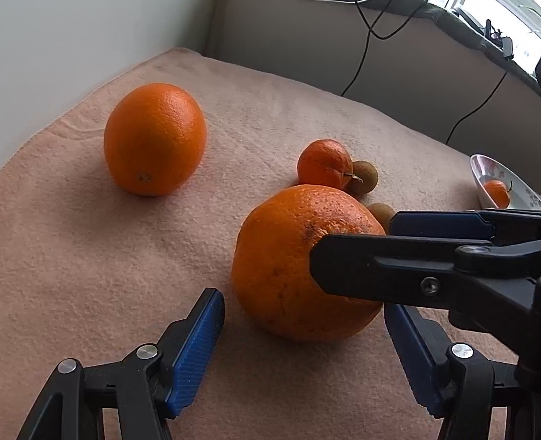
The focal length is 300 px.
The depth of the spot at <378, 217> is 185 mm.
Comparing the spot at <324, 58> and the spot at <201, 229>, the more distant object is the spot at <324, 58>.
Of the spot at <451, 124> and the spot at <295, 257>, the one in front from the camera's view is the spot at <295, 257>.
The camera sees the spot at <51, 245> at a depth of 122 mm.
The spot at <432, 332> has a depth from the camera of 79 mm.
